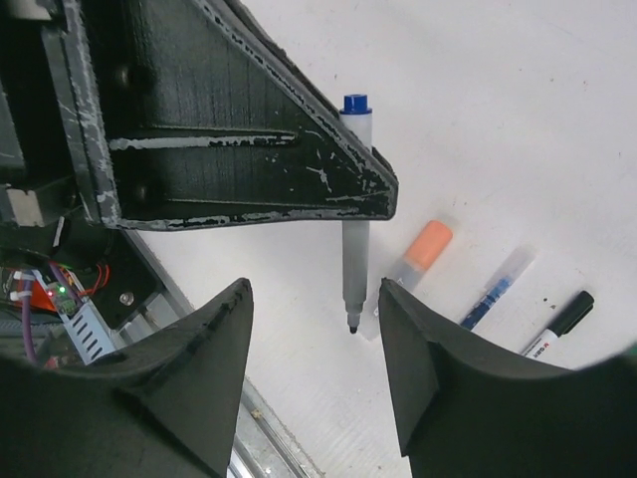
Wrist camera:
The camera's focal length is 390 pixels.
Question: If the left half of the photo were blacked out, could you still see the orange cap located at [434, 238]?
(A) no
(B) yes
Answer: (B)

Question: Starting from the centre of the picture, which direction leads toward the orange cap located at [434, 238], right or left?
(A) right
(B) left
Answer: (A)

